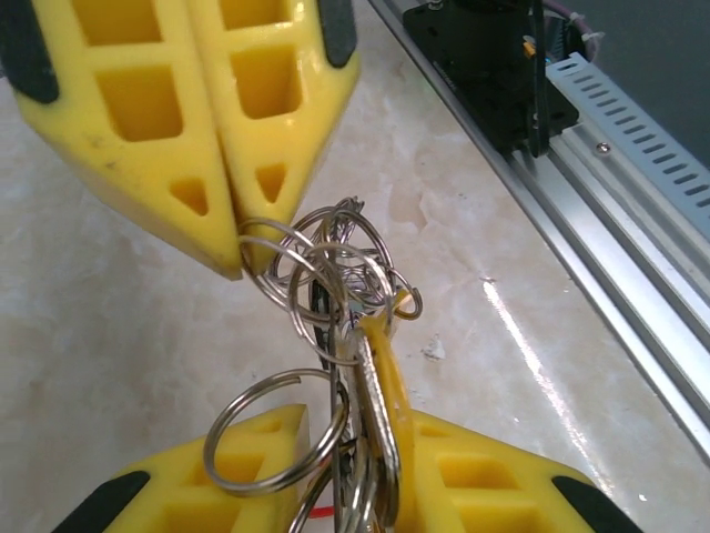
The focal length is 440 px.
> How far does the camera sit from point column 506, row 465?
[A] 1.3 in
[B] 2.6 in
B
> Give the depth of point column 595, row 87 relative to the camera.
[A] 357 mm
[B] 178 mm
A
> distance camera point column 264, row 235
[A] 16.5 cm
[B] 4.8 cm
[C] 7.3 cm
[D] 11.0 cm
C
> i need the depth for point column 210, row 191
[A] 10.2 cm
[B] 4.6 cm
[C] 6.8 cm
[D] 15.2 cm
C
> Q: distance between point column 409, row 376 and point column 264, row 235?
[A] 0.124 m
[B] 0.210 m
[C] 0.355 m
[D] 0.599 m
B
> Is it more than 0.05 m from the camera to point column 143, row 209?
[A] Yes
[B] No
A
